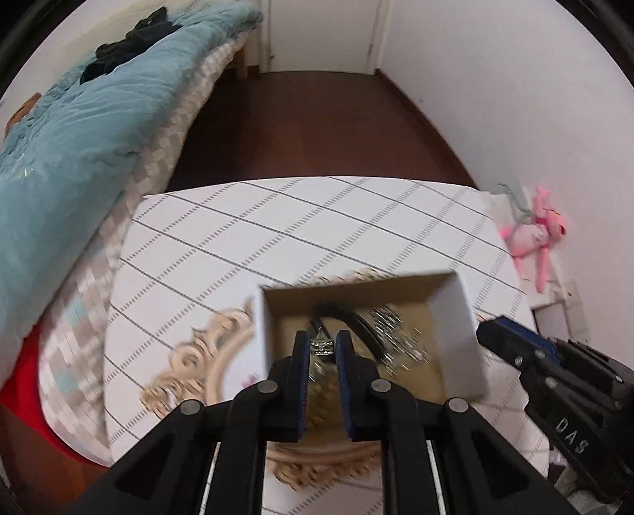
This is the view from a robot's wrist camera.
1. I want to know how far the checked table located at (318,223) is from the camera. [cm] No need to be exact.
30 centimetres
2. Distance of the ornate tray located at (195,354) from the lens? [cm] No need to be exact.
21 centimetres
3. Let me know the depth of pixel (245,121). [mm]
1148 millimetres
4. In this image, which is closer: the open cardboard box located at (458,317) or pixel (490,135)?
the open cardboard box located at (458,317)
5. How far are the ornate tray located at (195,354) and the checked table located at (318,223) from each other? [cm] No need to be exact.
20 centimetres
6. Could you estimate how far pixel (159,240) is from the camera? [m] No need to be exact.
0.27 metres
